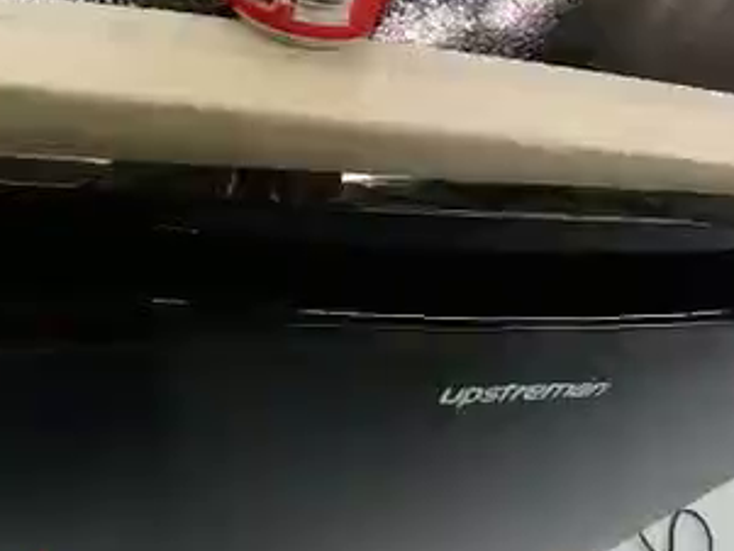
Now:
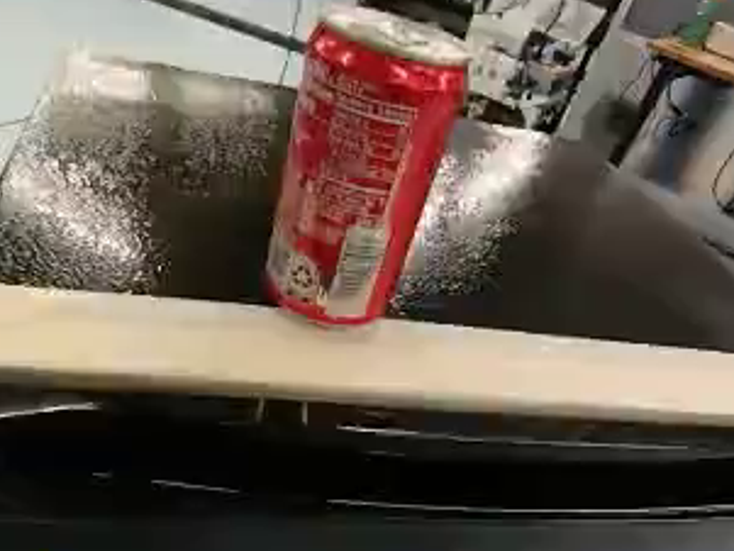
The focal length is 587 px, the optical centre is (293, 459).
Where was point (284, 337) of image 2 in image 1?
[236, 54]
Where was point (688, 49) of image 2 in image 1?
out of view
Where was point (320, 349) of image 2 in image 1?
[287, 73]
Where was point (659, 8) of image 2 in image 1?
out of view
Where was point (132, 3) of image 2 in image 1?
out of view
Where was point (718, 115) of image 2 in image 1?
out of view
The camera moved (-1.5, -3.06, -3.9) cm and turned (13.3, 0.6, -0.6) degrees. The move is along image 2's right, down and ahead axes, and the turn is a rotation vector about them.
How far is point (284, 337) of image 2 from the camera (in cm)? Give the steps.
Same point in image 1: (236, 54)
Lens distortion: small
Corrected for the turn = (236, 54) rotated by (-13.3, -0.6, 0.6) degrees = (240, 229)
Shift in y = 229 - 337 = -108 px
Pixels from centre = 229 - 459 = -230 px
Depth = (focal length × move down - pixels from centre × move ahead) / shift = (587 × (-3.06) - (-230) × (-3.9)) / (-108) = (-1796.22 - 897) / (-108) = -2693.22 / (-108) = 24.9 cm
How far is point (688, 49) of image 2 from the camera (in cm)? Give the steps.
Same point in image 1: out of view, so can't triangulate
Depth ≈ 238.2 cm
